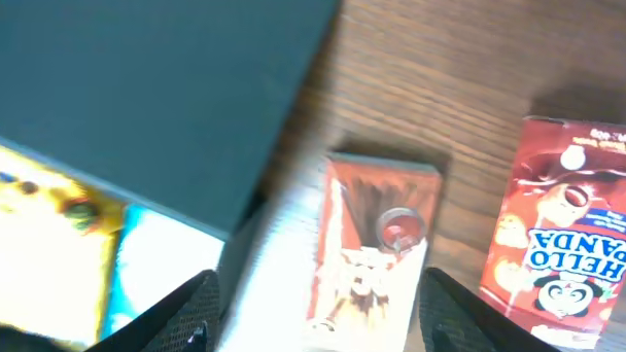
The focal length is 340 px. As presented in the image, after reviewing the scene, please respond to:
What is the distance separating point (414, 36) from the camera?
216 millimetres

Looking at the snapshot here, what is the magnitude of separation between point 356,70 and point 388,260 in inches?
5.24

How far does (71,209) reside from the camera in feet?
0.717

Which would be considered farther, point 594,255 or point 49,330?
point 49,330

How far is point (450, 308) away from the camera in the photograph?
2.93 inches

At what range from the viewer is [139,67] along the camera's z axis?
0.199 meters

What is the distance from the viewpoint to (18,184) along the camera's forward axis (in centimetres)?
21.3

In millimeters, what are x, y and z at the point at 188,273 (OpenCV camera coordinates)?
(-85, 67, 231)

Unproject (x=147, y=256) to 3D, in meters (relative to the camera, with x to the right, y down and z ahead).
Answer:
(-0.115, 0.056, 0.232)

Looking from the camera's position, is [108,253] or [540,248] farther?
[108,253]

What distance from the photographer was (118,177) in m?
0.181

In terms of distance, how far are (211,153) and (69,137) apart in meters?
0.079

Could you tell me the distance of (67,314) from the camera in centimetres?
24.8

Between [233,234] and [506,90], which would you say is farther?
[506,90]

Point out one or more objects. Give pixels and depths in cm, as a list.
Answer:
- Hello Panda box (560, 230): 19.3 cm
- brown box (375, 246): 23.1 cm

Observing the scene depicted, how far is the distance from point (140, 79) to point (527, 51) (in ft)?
0.790

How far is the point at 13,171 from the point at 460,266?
0.312m

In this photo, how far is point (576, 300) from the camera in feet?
0.660
